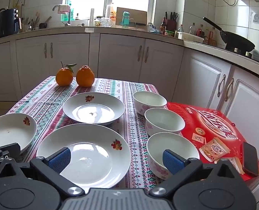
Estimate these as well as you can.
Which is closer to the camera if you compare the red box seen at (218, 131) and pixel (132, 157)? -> Pixel (132, 157).
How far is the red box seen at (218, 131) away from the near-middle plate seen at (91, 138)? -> It's about 45.4 cm.
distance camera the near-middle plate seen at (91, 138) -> It's 30.9 cm away.
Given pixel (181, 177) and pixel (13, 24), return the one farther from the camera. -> Looks like pixel (13, 24).
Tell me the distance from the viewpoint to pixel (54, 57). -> Maybe 109.2 cm.
